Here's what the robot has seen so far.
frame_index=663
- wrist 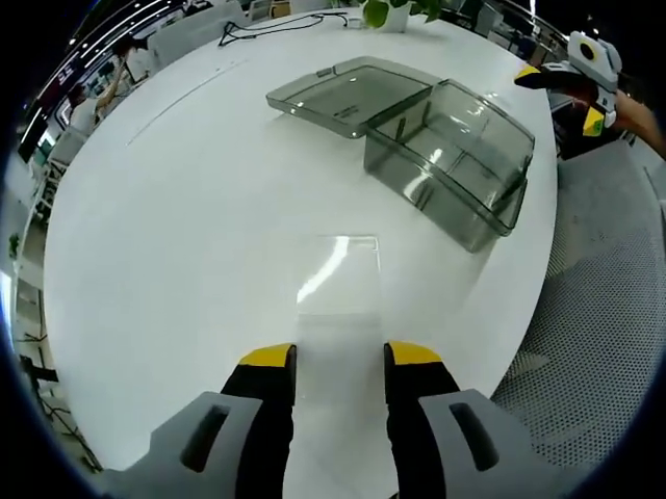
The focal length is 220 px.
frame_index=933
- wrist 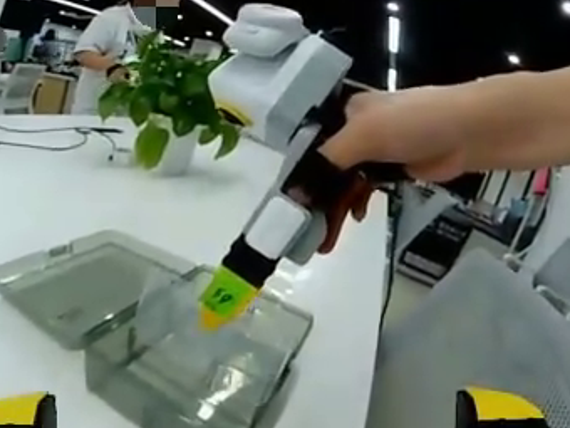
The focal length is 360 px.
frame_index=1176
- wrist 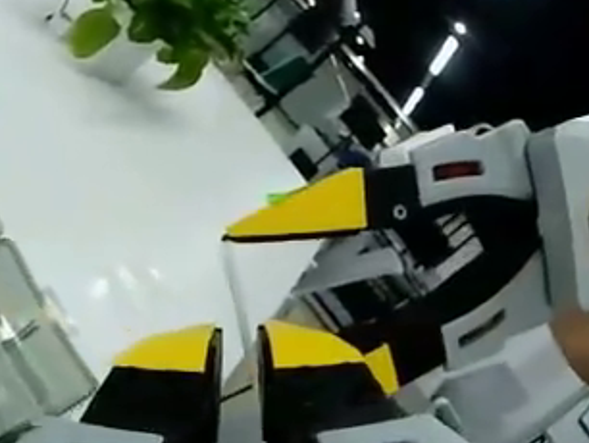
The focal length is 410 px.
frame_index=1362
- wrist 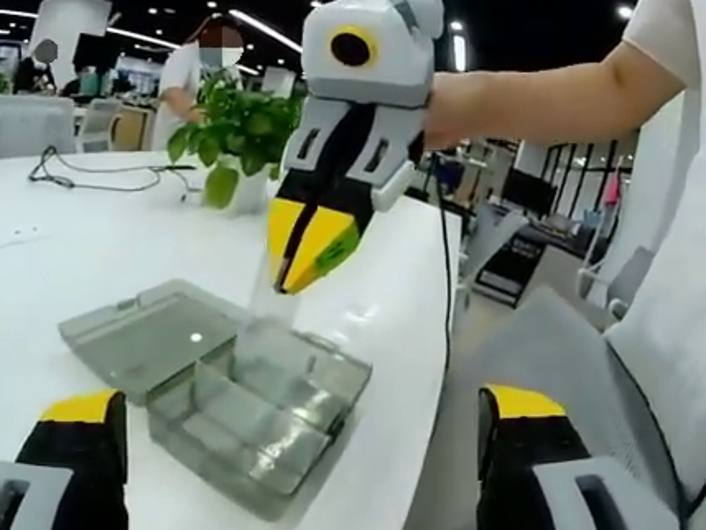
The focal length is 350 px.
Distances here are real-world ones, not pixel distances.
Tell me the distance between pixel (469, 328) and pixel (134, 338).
I'd say 230.1 cm.
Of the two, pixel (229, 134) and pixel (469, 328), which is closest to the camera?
Pixel (229, 134) is closer to the camera.
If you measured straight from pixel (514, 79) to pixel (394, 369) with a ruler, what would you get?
roughly 32.7 cm
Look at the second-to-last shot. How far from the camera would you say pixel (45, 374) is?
Around 21.3 cm.
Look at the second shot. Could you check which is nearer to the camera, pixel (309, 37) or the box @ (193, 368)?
Looks like pixel (309, 37).
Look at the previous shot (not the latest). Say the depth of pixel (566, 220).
I'd say 13.5 cm.
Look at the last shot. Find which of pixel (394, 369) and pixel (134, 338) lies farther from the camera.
Pixel (394, 369) lies farther out.
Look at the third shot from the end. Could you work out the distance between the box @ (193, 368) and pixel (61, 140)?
About 77.1 cm.
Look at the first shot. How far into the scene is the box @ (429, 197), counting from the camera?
It's about 13.5 cm away.
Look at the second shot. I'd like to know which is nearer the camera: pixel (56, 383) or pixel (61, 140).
That's pixel (56, 383).
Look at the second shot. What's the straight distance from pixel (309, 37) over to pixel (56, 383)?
That's roughly 27.3 cm.
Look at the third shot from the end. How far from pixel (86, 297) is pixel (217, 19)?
Around 560.3 cm.
